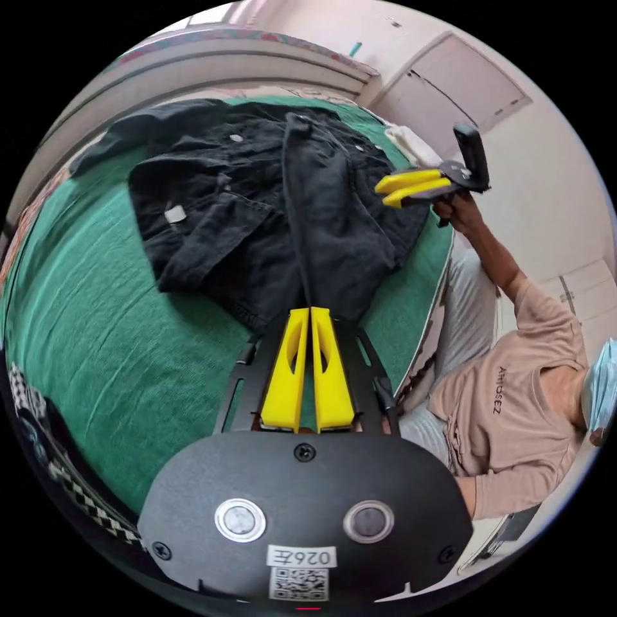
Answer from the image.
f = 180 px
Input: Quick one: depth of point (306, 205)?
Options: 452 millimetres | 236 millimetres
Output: 236 millimetres
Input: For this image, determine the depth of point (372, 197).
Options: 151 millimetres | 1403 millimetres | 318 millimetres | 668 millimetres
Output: 318 millimetres
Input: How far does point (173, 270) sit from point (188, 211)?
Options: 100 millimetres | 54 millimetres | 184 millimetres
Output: 100 millimetres
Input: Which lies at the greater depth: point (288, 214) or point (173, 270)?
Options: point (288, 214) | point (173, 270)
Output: point (288, 214)
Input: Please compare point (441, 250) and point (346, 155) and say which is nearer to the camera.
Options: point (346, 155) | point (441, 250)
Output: point (346, 155)
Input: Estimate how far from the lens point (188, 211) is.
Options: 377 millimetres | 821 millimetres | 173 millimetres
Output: 173 millimetres
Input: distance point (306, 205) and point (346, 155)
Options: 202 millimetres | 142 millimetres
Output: 202 millimetres
